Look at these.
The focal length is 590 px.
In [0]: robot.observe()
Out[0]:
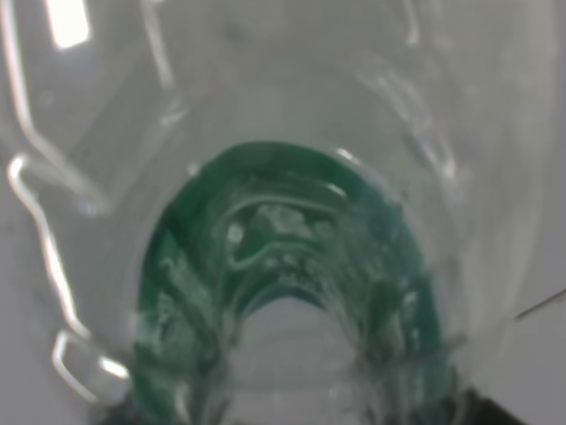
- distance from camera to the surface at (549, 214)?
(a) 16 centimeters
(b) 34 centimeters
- (b) 34 centimeters
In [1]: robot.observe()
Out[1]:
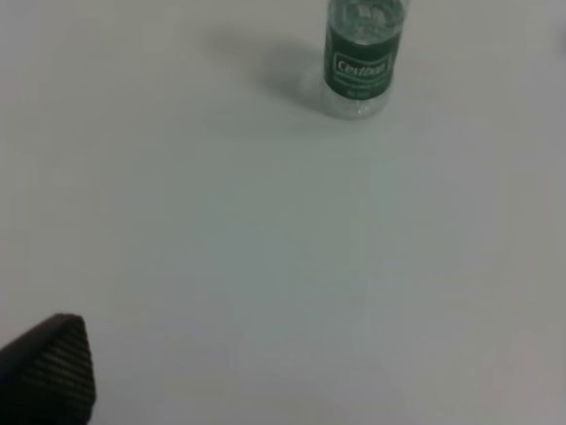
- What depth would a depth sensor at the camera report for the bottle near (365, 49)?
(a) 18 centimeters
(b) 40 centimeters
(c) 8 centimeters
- (b) 40 centimeters
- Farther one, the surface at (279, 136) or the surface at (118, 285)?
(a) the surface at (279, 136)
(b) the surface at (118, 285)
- (a) the surface at (279, 136)
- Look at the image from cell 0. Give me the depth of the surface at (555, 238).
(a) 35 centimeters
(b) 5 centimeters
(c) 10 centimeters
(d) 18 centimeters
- (a) 35 centimeters
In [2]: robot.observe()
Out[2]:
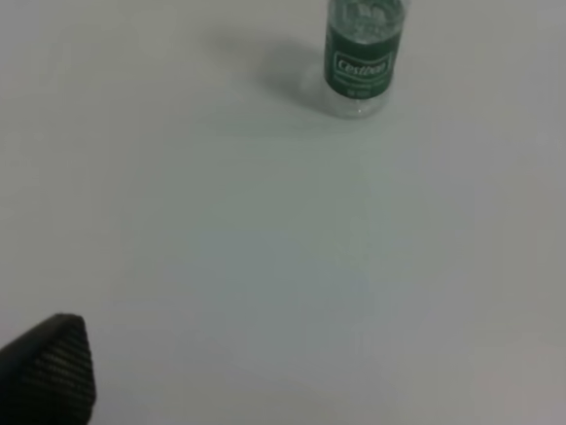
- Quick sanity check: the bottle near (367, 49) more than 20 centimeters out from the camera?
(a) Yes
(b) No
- (a) Yes
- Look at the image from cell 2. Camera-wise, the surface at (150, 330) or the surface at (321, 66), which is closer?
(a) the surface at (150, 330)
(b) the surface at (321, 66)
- (a) the surface at (150, 330)
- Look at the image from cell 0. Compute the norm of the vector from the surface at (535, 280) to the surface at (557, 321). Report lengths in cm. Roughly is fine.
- 4 centimeters
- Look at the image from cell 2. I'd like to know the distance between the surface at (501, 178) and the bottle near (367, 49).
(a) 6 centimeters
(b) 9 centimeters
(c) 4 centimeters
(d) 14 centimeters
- (d) 14 centimeters
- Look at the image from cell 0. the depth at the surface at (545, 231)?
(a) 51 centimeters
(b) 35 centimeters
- (b) 35 centimeters
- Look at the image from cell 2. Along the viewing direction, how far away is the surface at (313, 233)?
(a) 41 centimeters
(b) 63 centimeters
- (a) 41 centimeters
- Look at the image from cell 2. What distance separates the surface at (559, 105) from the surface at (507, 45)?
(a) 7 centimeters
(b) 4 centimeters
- (a) 7 centimeters
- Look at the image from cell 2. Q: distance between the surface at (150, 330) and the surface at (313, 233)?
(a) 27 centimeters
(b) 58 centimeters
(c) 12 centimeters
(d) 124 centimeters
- (c) 12 centimeters
